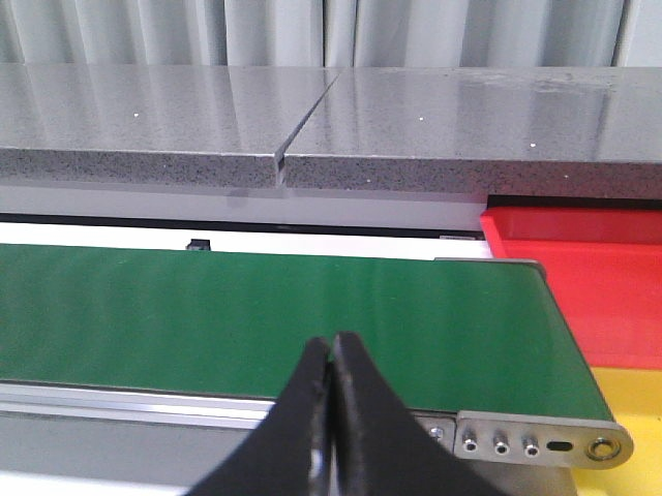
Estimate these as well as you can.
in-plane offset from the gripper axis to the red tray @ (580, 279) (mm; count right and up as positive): [232, -137]
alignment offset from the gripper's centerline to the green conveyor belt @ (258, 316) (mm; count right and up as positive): [-48, -89]
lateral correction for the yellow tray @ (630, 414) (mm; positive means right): 191
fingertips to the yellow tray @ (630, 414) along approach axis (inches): 7
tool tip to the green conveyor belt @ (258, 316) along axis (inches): 7
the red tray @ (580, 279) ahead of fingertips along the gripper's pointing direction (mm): 342
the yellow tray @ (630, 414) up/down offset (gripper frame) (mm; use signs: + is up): -153
